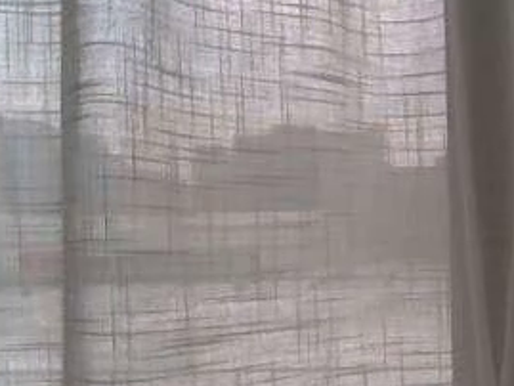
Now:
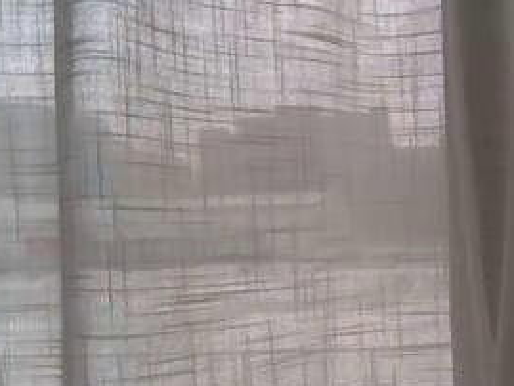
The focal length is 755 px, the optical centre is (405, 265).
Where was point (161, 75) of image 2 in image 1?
[168, 117]
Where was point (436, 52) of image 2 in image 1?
[441, 93]
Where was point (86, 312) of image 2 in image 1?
[87, 350]
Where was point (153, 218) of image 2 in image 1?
[156, 256]
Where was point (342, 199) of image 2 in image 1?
[346, 238]
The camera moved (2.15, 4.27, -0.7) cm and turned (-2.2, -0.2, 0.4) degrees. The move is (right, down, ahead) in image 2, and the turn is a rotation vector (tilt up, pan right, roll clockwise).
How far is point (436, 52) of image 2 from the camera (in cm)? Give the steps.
In image 1: (441, 93)
Lens distortion: small
With the camera's turn undone = (441, 93) rotated by (2.2, 0.2, -0.4) degrees = (443, 62)
Disparity in y = 62 - 52 = 10 px
Pixels from centre = 62 - 265 = -203 px
Depth = (focal length * move down - pixels from centre * move ahead) / disparity = (755 * 4.27 - (-203) * (-0.7)) / 10 = (3223.85 - 142.1) / 10 = 3081.75 / 10 = 308.2 cm
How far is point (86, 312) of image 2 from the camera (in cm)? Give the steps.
In image 1: (87, 350)
Lens distortion: small
With the camera's turn undone = (87, 350) rotated by (2.2, 0.2, -0.4) degrees = (92, 323)
Disparity in y = 323 - 312 = 11 px
Pixels from centre = 323 - 265 = 58 px
Depth = (focal length * move down - pixels from centre * move ahead) / disparity = (755 * 4.27 - 58 * (-0.7)) / 11 = (3223.85 - (-40.6)) / 11 = 3264.45 / 11 = 296.8 cm
